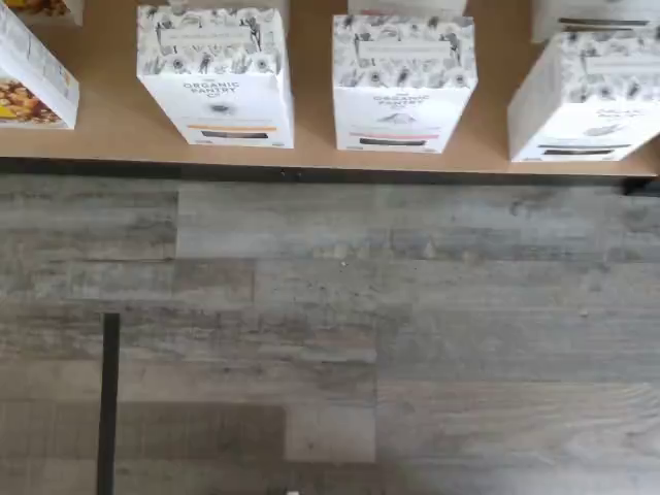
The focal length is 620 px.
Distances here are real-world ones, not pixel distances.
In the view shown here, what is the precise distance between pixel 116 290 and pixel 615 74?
58.5 centimetres

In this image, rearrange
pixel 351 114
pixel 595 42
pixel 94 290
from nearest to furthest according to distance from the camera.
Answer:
pixel 595 42 → pixel 351 114 → pixel 94 290

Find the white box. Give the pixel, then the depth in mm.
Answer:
(582,98), 522 mm

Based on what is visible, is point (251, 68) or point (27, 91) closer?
point (251, 68)

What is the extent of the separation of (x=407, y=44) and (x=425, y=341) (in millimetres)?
355

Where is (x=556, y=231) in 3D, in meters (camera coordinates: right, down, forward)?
(0.266, -0.033, 0.763)

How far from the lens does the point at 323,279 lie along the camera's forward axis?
755 mm

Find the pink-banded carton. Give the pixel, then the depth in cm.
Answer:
(403, 81), 52.7 cm

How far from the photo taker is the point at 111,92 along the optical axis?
2.354 ft

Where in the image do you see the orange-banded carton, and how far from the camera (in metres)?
(217, 77), 0.533 metres

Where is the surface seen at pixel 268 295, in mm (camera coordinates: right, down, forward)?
(-85, 44, 753)

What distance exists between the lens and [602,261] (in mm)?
756

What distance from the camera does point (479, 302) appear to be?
0.748 m

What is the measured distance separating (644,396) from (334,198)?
433mm

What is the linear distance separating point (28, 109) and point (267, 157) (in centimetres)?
25.1

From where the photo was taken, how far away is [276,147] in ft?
2.319

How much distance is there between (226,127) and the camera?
0.644m

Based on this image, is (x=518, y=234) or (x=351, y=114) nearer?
(x=351, y=114)

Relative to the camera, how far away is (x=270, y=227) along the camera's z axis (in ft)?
2.517

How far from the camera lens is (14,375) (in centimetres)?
74.5
